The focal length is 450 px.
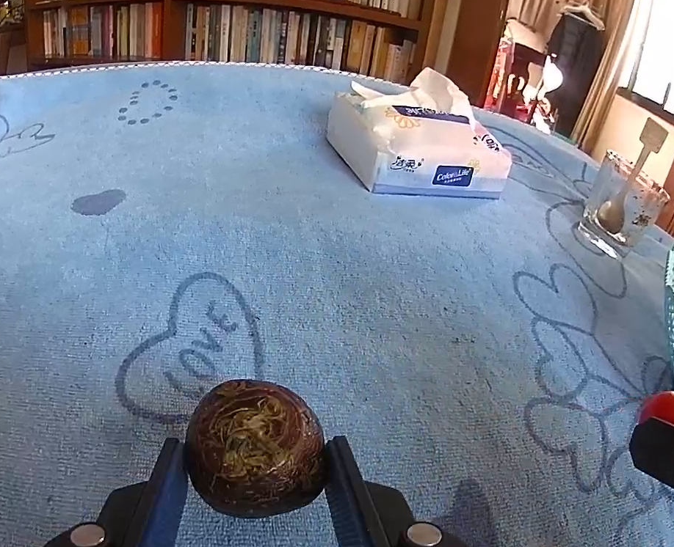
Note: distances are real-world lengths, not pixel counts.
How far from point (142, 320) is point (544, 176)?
41.2 centimetres

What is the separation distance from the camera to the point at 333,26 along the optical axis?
46.38 inches

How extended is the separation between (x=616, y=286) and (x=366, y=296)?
0.710ft

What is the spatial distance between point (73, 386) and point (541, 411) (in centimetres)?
20.4

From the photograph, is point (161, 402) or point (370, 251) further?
point (370, 251)

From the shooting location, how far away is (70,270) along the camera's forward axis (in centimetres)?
19.1

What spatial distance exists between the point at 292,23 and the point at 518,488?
1357mm

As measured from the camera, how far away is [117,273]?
19.6 cm

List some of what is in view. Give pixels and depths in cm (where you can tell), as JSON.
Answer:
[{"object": "blue heart-patterned cloth", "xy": [40, 326], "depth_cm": 16.2}, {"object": "tomato", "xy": [670, 410]}]

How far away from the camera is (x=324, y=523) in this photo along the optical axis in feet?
0.429

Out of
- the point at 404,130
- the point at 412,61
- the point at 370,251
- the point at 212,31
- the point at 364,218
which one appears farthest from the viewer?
the point at 212,31

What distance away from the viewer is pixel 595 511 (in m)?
0.153

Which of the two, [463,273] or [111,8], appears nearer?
[463,273]

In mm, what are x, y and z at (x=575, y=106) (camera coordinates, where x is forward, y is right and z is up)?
(3947, 2483, 1746)

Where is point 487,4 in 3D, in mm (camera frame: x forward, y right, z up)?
(1135, 485, 815)

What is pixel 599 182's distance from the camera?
345 mm

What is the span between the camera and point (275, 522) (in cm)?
12.7

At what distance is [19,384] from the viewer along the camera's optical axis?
138 millimetres
